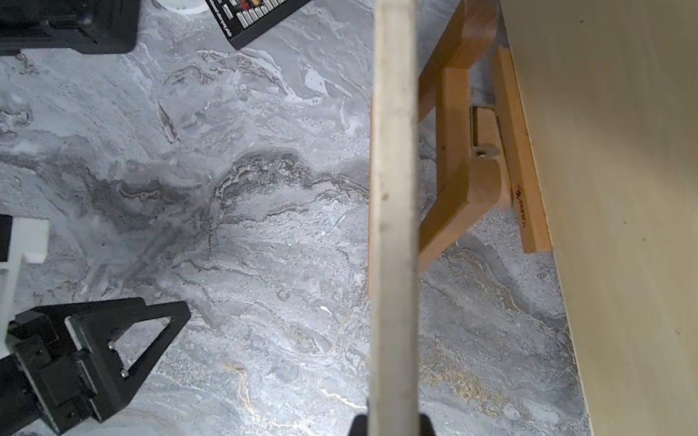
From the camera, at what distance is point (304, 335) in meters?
0.423

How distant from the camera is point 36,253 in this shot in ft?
0.984

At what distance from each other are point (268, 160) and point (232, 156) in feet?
0.143

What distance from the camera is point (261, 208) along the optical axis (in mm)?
453

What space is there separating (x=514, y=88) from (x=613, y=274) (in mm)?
190

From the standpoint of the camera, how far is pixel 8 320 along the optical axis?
11.08 inches

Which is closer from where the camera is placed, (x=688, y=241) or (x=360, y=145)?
(x=688, y=241)

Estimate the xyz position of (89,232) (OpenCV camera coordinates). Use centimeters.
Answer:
(-29.9, 1.7, 49.1)

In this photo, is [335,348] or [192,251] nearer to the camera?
[335,348]

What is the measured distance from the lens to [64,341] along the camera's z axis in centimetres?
28.2

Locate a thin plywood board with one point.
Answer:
(393, 126)

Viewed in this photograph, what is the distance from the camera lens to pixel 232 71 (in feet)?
1.587

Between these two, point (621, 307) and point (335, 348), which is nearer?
point (621, 307)

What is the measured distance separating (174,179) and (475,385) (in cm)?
40.6

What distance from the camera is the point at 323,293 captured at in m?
0.425

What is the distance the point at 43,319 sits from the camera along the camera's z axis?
28.6 centimetres

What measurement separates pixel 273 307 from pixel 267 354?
0.047 meters

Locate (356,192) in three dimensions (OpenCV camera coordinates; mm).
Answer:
(11, -27, 433)
